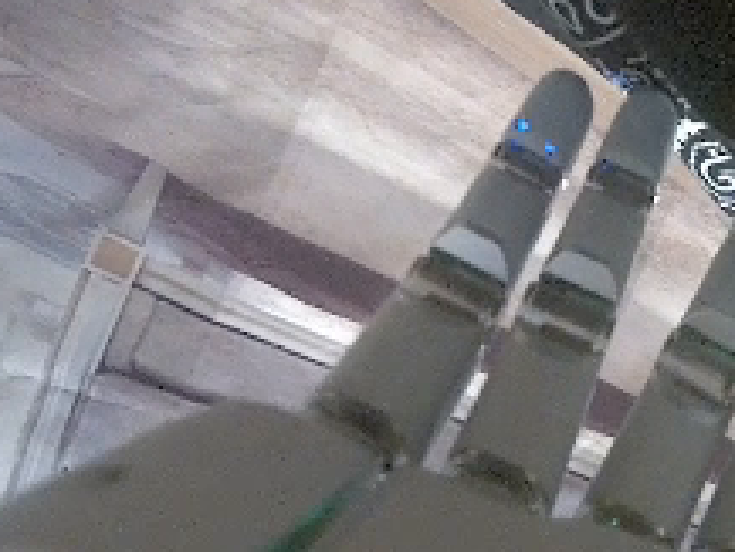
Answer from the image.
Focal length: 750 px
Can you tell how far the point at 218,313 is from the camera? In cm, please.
56.0
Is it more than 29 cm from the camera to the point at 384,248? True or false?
True.
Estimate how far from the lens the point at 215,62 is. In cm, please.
54.6
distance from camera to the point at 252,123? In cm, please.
54.5
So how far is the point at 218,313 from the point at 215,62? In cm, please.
14.5
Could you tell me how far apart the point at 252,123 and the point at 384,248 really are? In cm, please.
10.5
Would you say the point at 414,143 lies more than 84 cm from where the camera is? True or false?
False.
